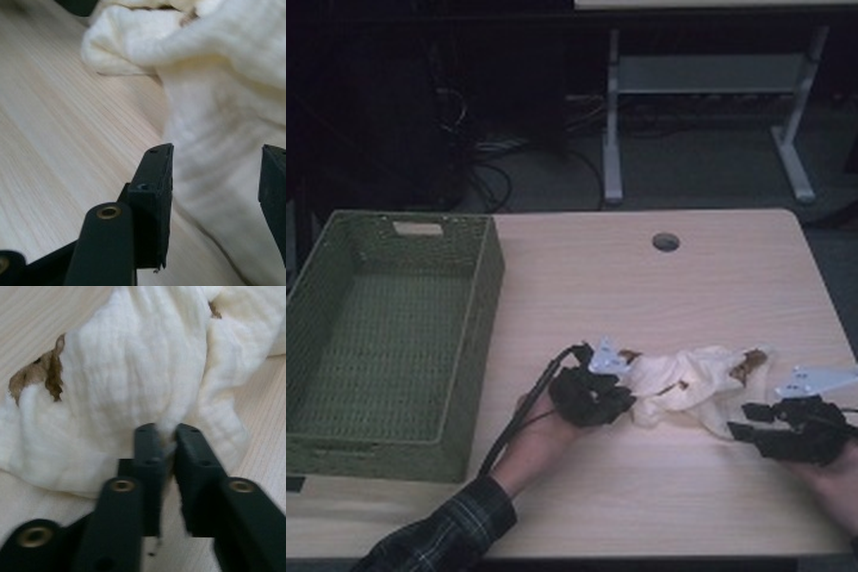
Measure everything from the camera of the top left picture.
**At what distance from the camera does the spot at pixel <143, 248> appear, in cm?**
7.4 cm

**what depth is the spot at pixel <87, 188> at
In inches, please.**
5.6 in

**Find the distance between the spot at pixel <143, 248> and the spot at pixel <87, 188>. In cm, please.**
7.4 cm

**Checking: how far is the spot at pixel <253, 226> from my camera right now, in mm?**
113 mm

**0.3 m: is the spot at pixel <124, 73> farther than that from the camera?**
No

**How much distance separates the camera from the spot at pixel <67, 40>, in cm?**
20.5 cm

